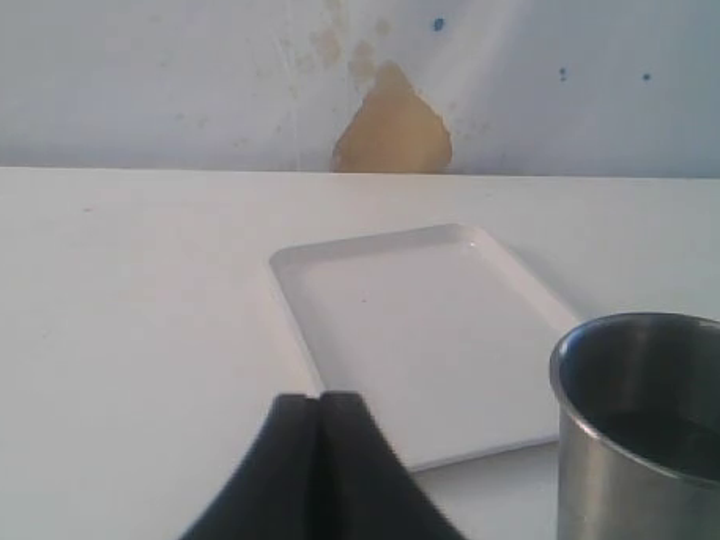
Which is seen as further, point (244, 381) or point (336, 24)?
point (336, 24)

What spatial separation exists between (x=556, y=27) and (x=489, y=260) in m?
0.249

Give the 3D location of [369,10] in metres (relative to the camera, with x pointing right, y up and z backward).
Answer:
(0.009, 0.237, -0.701)

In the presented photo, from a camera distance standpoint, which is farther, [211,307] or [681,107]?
[681,107]

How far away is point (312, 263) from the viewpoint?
1.953 ft

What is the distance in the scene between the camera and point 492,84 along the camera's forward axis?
73.4 centimetres

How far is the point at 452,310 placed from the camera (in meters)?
0.545

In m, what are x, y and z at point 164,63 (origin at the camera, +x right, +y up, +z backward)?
(-0.185, 0.196, -0.718)

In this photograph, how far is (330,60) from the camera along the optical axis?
0.723 m

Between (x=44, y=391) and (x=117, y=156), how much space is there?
0.363 meters

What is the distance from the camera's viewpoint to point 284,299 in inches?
20.82

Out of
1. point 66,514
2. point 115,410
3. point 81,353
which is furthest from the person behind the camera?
point 81,353

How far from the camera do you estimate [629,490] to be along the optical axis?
9.37 inches

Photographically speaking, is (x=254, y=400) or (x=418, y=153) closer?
(x=254, y=400)

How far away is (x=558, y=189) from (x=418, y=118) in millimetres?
147

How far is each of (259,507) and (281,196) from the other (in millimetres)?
636

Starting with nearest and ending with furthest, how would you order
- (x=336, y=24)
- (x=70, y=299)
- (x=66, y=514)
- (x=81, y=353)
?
1. (x=66, y=514)
2. (x=81, y=353)
3. (x=70, y=299)
4. (x=336, y=24)

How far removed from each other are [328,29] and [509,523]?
19.00 inches

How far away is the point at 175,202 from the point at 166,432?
1.023ft

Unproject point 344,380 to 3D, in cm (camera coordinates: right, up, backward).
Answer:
(-1.0, -6.6, -47.3)

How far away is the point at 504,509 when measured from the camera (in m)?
0.390

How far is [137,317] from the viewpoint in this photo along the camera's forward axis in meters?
0.527

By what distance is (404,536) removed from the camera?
0.260 feet
